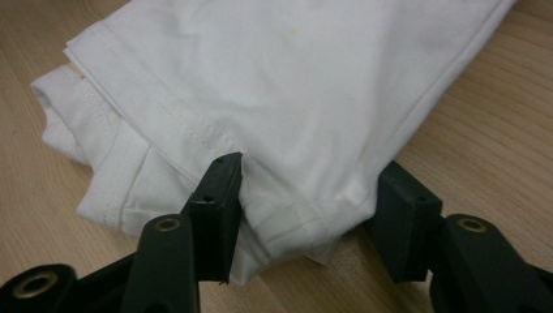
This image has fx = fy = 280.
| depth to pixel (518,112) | 11.2 cm |
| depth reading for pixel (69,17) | 19.0 cm |
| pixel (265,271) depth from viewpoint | 10.6 cm |
